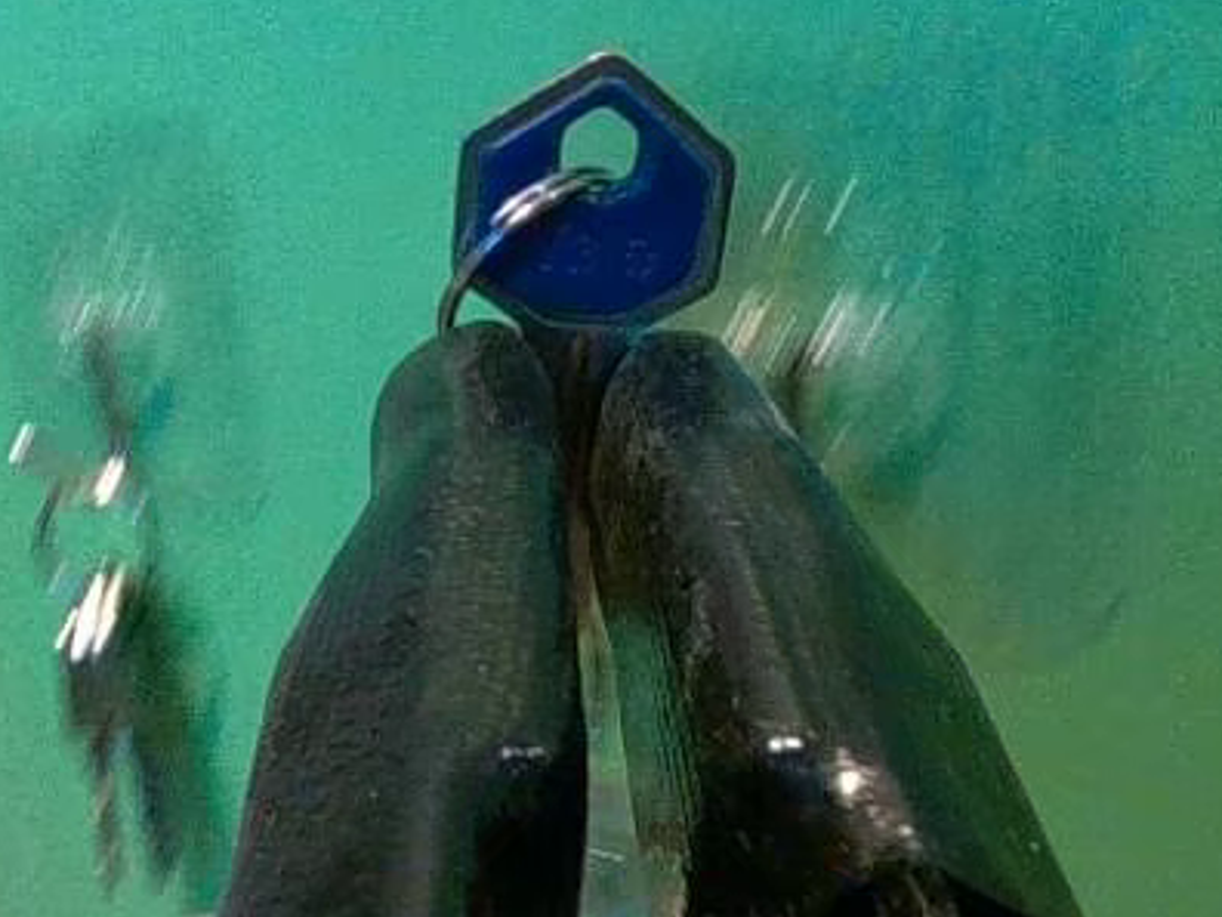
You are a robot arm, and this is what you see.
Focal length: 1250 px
Input: I'm about to grab the blue-headed key at (597, 214). How wide is it? [mm] Leave out the unit.
Output: 22
Input: Which is nearest the camera out of the blue-headed key at (597, 214) and the blurred hook at (850, 334)?
Output: blue-headed key
